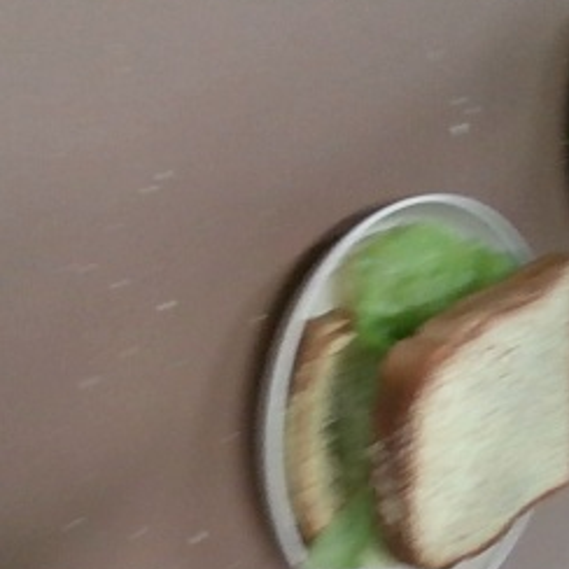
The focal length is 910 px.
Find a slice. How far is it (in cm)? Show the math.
Location: (476, 409)
Edge pixels: (473, 554), (479, 293)
Size in pixels = sqrt((479 - 473)^2 + (554 - 293)^2) = 261 px
Actual size: about 11.3 cm
Depth = focal length * actual size / size in pixels = 910 * 11.3 / 261 = 39.4 cm
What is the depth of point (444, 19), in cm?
43.5
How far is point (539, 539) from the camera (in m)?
0.532
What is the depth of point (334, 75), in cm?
39.5
